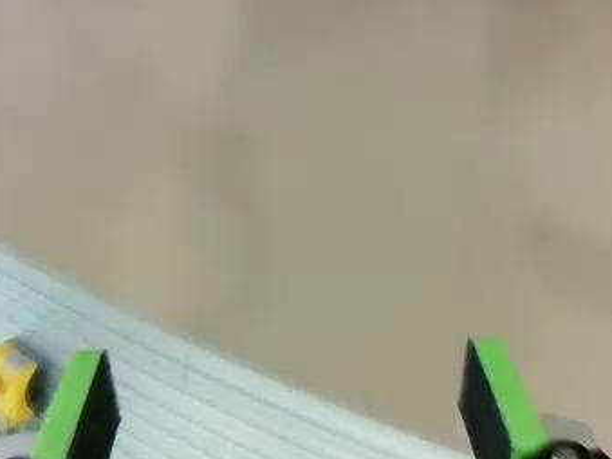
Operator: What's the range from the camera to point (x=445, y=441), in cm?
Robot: approx. 39.7 centimetres
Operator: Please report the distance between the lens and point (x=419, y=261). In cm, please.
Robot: approx. 38.9 centimetres
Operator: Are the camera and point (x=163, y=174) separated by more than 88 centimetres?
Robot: no
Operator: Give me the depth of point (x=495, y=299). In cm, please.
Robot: approx. 37.0 centimetres
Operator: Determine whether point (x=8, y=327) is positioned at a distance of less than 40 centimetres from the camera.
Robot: no
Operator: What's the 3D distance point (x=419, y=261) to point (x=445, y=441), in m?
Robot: approx. 0.118 metres
